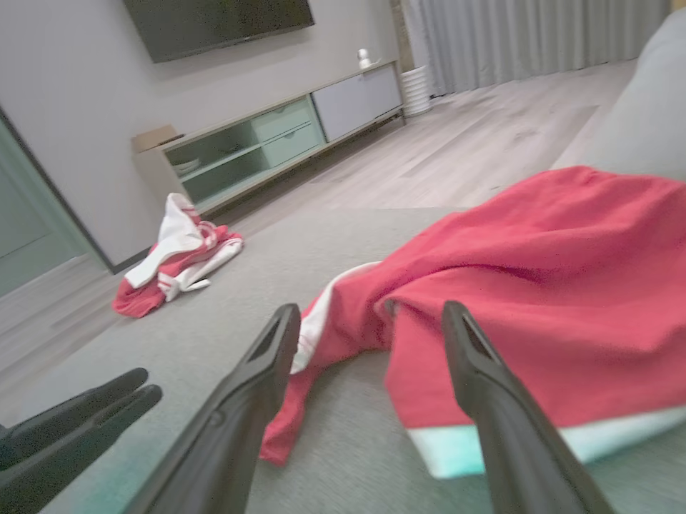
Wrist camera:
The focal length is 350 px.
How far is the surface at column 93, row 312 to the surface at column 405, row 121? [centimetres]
About 262.9 centimetres.
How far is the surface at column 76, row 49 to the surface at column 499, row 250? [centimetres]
About 233.5 centimetres.
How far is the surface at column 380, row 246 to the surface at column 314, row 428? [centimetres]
About 21.3 centimetres.
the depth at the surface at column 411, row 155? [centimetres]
214.1 centimetres or so.
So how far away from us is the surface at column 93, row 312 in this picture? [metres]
Roughly 1.646 metres.
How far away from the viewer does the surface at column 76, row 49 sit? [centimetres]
Around 179.3 centimetres.
